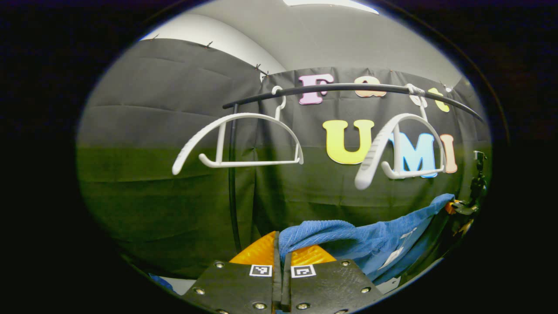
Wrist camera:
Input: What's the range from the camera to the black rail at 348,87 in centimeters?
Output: 22.1
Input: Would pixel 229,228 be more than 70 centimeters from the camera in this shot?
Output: yes
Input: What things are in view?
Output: There are white hangers on a black rail, colourful letters, a dark curtain-like backdrop, blue fabric and a black and orange gripper.
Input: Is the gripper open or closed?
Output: The gripper looks closed or nearly closed, with its two jaws close together.
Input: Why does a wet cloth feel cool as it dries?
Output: Evaporating water takes heat away from the cloth and whatever touches it.
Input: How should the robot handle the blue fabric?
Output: Grip it firmly near an edge and lift it slowly so it doesn't snag or slip.
